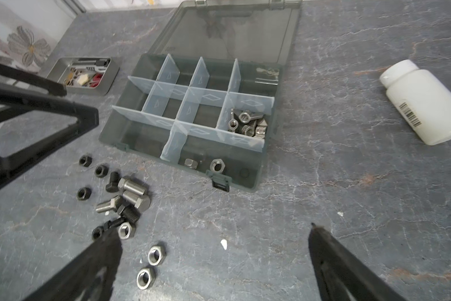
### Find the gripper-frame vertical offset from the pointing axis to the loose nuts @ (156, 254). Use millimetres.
For the arm to point straight at the loose nuts @ (156, 254), its up/down shift in the gripper frame is 206 millimetres down.

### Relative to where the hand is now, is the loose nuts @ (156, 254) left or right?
Left, judging by the image.

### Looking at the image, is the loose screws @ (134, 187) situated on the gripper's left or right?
Hmm, left.

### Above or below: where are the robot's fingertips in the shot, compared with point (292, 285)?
The robot's fingertips appear above point (292, 285) in the shot.

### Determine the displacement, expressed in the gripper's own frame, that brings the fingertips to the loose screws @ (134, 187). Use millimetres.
Go 136 millimetres left, 145 millimetres down and 197 millimetres forward.

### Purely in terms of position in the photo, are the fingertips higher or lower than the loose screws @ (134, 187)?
In the photo, the fingertips appear lower than the loose screws @ (134, 187).

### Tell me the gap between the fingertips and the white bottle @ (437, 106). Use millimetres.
The white bottle @ (437, 106) is 318 millimetres away.

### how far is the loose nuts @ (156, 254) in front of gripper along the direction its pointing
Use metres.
About 0.126 metres, forward only.

